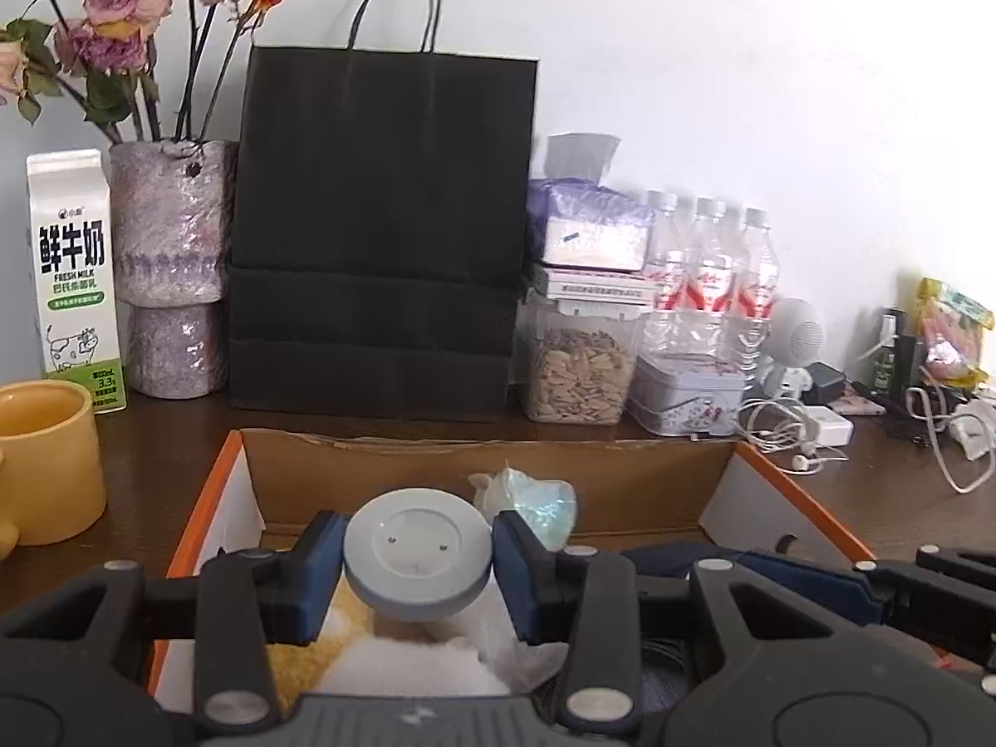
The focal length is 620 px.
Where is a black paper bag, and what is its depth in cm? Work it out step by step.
Pixel: (382, 235)
Edge pixels: (237, 175), (524, 197)
Apparent size = √((524 - 237)² + (197 - 175)²) = 288 px
Physical size ≈ 24.6 cm
Distance = focal length · physical size / apparent size = 620 · 24.6 / 288 = 53.0 cm
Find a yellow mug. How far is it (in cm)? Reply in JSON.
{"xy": [29, 464], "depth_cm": 30.4}
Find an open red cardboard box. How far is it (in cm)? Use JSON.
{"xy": [672, 484], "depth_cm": 38.5}
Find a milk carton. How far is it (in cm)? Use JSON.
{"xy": [72, 281], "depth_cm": 46.1}
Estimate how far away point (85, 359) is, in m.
0.487
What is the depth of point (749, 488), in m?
0.356
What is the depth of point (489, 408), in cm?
56.5
